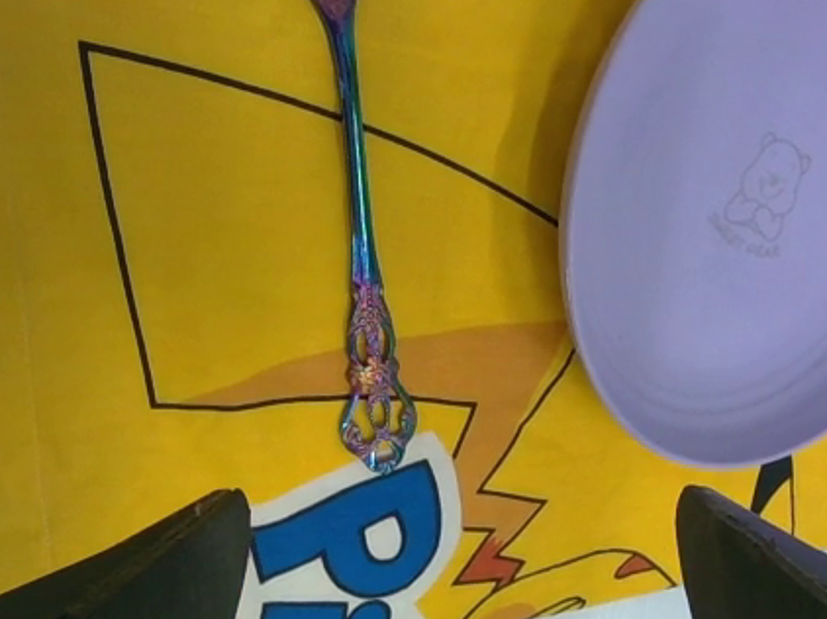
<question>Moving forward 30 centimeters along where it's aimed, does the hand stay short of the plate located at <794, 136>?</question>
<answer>nope</answer>
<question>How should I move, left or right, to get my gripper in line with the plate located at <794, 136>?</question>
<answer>right</answer>
